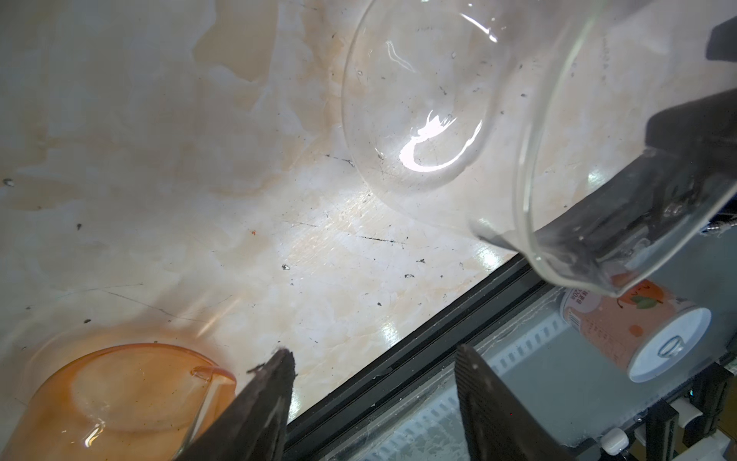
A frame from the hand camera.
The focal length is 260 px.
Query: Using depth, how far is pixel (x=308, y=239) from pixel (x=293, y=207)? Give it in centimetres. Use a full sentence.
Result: A straight line from pixel (x=308, y=239) to pixel (x=293, y=207) would be 2.2 cm long.
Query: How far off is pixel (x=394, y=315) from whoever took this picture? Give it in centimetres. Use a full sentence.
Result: The camera sees pixel (x=394, y=315) at a depth of 20.9 cm.
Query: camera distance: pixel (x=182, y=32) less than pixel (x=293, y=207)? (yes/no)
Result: yes
